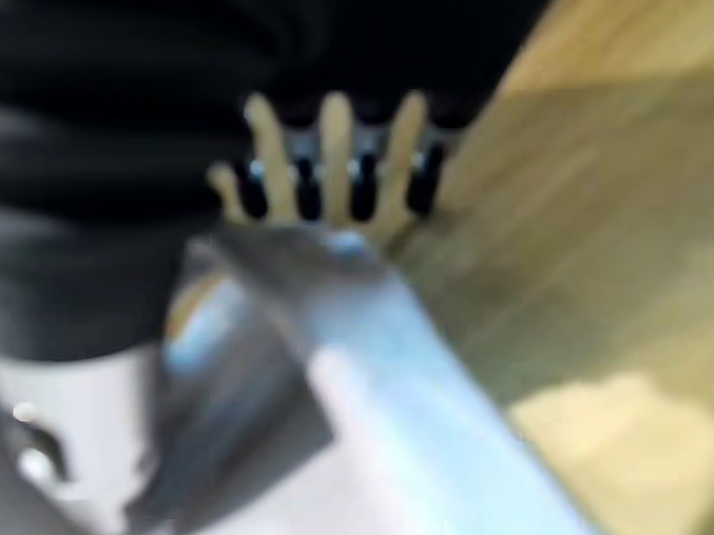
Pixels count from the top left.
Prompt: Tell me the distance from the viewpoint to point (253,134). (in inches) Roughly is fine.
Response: Roughly 3 inches

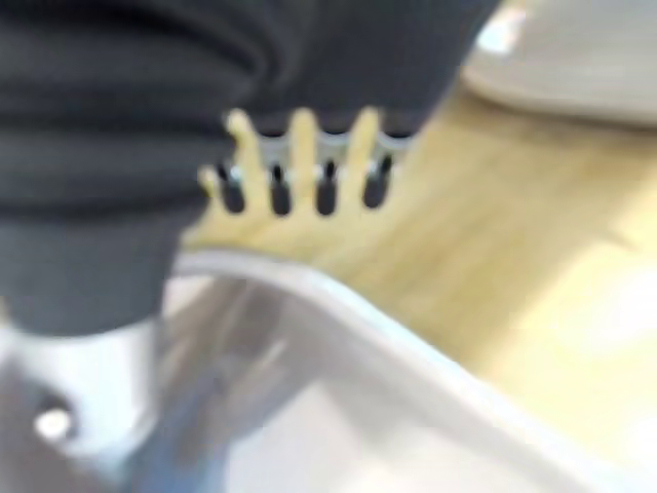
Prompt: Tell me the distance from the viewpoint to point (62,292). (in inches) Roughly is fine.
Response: Roughly 3 inches

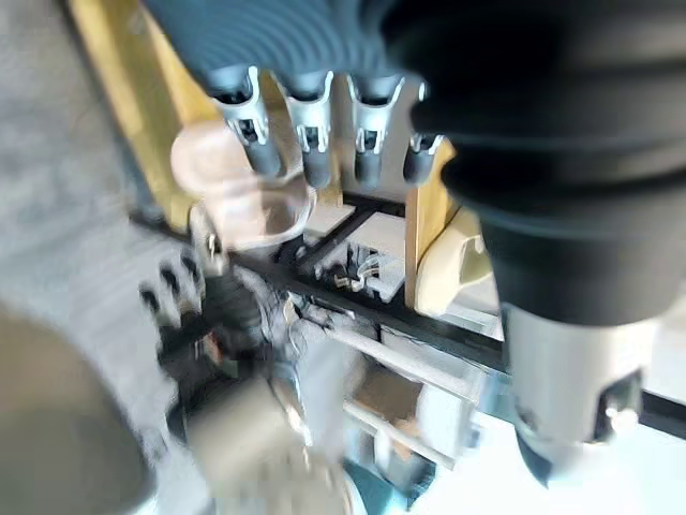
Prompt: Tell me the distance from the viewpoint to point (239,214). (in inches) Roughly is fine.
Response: Roughly 21 inches

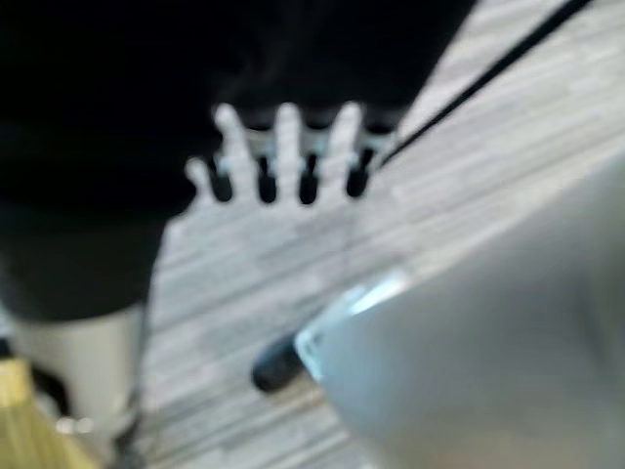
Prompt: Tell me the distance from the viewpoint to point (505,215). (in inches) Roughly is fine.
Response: Roughly 24 inches

